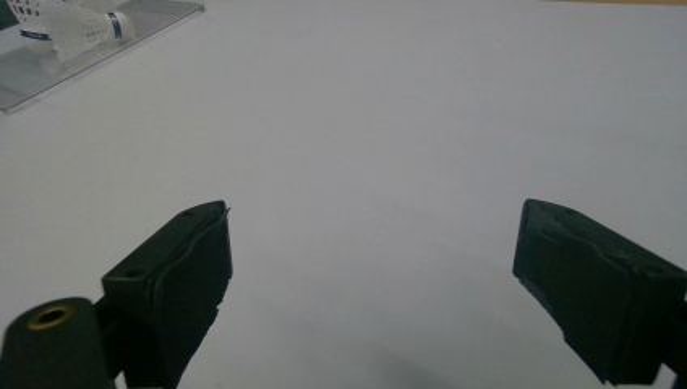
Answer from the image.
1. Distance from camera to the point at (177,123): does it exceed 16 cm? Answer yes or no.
Yes.
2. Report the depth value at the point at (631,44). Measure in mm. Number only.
274
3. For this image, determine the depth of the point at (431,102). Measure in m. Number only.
0.249
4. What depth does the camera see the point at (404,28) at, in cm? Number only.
34.1
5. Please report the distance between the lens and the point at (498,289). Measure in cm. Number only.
14.9
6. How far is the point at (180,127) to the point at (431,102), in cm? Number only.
18.6
